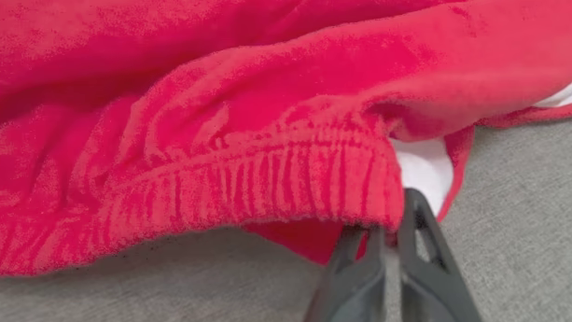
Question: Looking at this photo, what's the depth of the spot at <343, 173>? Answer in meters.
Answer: Approx. 0.099 m

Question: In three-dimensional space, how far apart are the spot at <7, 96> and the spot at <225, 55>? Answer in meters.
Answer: Approx. 0.057 m

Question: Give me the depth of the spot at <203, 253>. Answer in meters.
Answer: Approx. 0.158 m

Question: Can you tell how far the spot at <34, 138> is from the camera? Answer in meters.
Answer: Approx. 0.148 m

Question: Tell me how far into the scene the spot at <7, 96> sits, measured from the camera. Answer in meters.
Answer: Approx. 0.142 m

